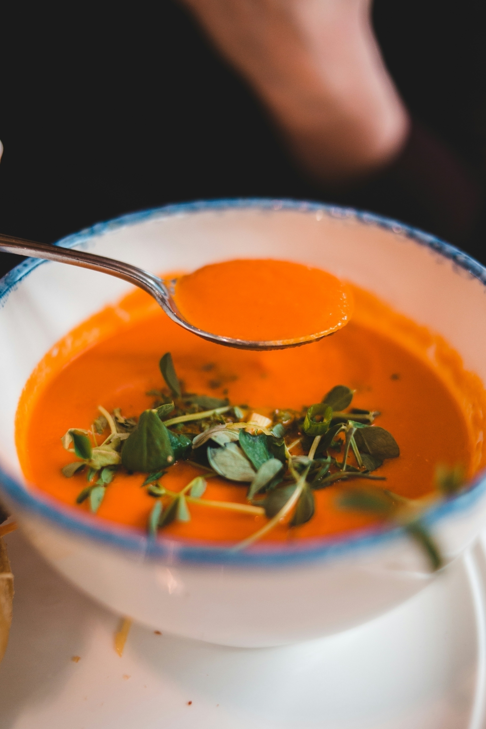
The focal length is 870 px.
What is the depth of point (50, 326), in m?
0.298
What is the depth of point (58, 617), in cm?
23.7
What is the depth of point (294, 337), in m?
0.284
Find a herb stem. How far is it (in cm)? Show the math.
Pixel: (276, 517)
Edge pixels: (239, 551), (308, 469)
Size in the image = sqrt((308 - 239)^2 + (551 - 469)^2) = 107 px
Actual size ≈ 2.7 cm
Distance = focal length * actual size / size in the image = 870 * 2.7 / 107 = 22.0 cm
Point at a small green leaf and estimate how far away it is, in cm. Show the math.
Pixel: (148, 445)
Edge pixels: (142, 471), (154, 412)
Size in the image = sqrt((154 - 142)^2 + (471 - 412)^2) = 60 px
Actual size ≈ 1.7 cm
Distance = focal length * actual size / size in the image = 870 * 1.7 / 60 = 24.6 cm
